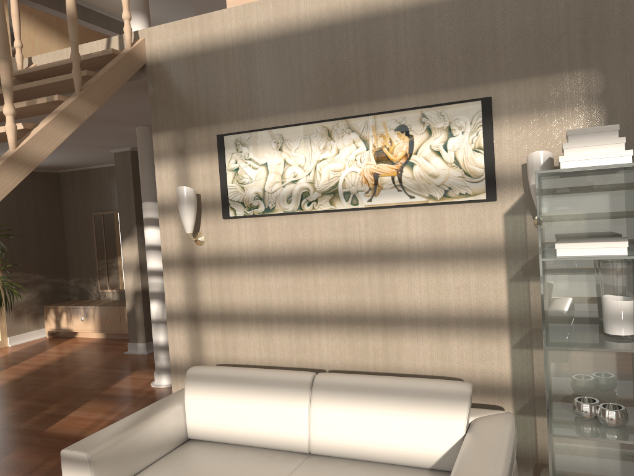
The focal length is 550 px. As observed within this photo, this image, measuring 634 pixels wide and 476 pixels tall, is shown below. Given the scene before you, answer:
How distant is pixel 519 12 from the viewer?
252cm

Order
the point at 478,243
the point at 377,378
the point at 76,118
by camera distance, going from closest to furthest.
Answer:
the point at 377,378
the point at 478,243
the point at 76,118

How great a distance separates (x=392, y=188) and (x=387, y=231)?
22 cm

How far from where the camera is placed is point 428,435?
91.2 inches

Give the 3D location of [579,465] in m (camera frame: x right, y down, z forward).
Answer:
(1.10, 0.95, 2.29)

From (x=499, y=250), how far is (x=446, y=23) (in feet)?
3.69

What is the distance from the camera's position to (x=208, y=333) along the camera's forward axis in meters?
3.33

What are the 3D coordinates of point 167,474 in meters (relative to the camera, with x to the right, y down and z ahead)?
(-0.66, 1.04, 2.42)

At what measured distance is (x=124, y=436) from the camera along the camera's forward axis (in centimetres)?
245

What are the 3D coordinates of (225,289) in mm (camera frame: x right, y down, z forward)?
(-542, 303, 3257)

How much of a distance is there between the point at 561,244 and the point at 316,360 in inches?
60.3

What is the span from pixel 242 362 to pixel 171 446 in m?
0.67

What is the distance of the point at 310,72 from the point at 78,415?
11.0 ft

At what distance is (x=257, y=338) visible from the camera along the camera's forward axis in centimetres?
319

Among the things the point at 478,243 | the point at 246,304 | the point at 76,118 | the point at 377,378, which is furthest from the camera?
the point at 246,304

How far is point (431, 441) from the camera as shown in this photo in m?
2.31

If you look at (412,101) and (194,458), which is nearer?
(194,458)

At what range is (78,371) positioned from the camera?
5829mm

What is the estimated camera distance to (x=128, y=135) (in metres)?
5.46

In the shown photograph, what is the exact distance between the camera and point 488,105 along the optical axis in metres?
2.58

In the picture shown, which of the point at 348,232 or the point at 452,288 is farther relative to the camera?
the point at 348,232

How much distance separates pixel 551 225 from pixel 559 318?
1.27 feet

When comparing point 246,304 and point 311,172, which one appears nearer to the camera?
point 311,172
